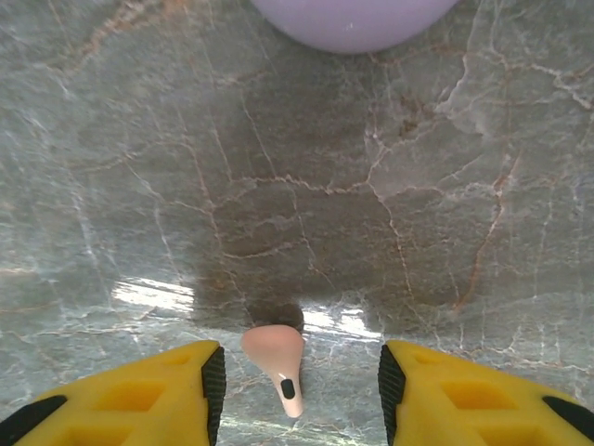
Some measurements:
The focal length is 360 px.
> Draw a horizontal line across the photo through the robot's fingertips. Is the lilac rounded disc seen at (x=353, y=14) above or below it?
above
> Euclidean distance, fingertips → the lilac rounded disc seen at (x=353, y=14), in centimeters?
roughly 7.8 cm
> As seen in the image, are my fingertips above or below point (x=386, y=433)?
above
